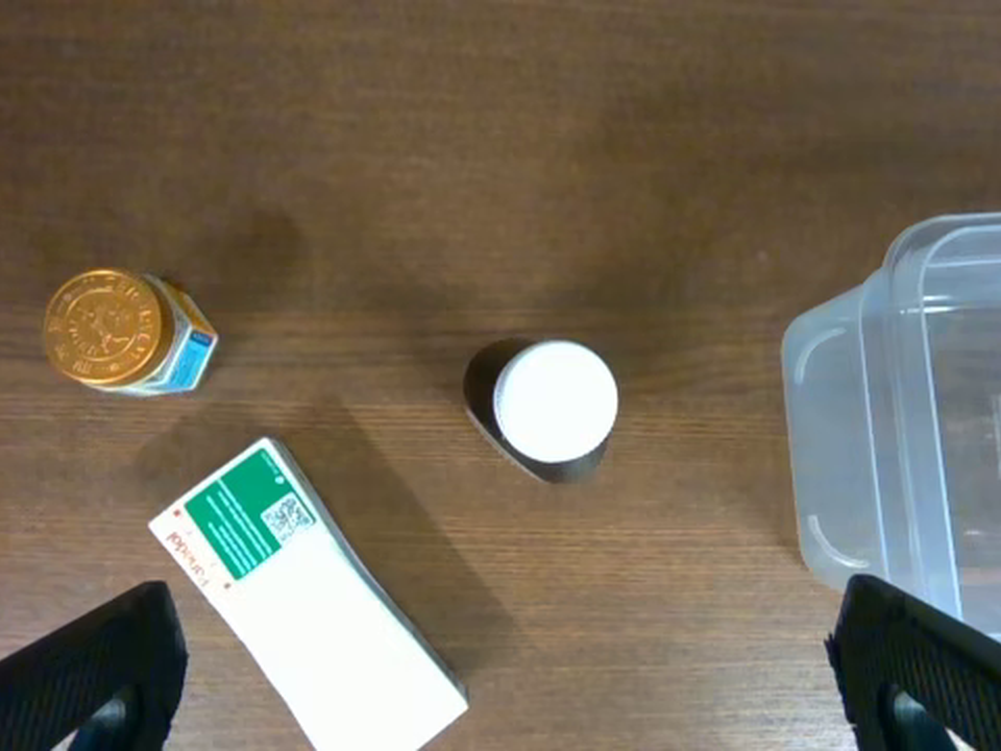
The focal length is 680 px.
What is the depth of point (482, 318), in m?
0.28
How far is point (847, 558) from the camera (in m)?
0.28
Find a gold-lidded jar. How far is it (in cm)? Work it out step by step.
Pixel: (107, 316)
Endpoints: (109, 270), (109, 389)
Apparent span = 389 − 270 = 119 px
Actual span ≈ 3.9 cm
Depth = focal length × actual span / apparent span = 680 × 3.9 / 119 = 22.3 cm
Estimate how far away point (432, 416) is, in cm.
27.4
